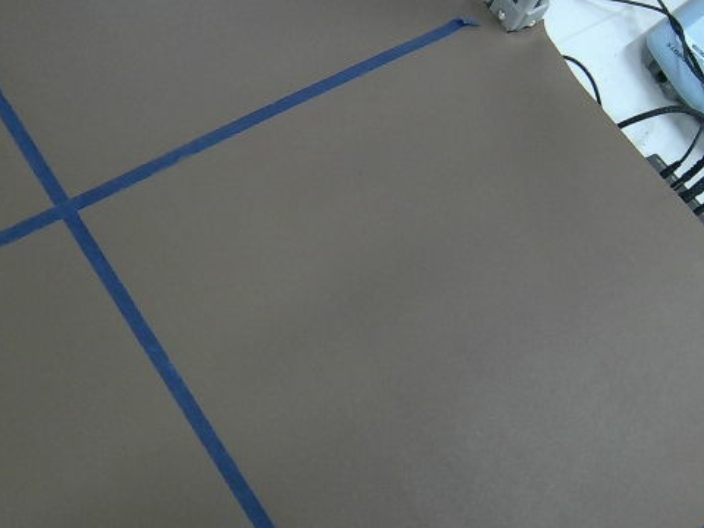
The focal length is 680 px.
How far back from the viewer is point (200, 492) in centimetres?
37.5

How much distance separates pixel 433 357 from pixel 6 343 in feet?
0.851

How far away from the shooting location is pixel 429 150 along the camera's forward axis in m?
0.505

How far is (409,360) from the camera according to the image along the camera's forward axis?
437mm

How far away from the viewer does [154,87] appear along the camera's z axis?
0.474 metres

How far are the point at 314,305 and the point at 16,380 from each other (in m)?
0.181

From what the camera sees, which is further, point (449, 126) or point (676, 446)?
point (449, 126)

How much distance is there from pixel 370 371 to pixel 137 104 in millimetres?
242

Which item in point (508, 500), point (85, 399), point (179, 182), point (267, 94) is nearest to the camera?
point (85, 399)

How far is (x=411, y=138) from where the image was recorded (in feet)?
1.661

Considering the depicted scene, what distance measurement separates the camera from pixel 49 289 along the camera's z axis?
401mm

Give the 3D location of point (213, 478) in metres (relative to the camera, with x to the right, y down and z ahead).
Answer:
(-0.079, 0.123, 0.380)

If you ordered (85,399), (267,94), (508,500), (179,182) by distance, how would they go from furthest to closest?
(267,94), (179,182), (508,500), (85,399)

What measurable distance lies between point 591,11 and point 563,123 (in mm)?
285

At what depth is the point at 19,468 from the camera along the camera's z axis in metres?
0.358

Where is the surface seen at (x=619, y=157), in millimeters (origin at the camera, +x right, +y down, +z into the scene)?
(209, -83, 543)

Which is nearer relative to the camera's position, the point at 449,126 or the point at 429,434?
the point at 429,434

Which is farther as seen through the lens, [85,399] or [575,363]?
[575,363]

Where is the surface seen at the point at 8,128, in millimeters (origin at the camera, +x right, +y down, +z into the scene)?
(-224, -89, 437)

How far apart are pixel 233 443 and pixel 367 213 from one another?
0.594 feet

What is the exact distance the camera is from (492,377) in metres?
0.445

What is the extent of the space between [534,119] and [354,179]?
16.1 centimetres

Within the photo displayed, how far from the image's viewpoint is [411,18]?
0.553m
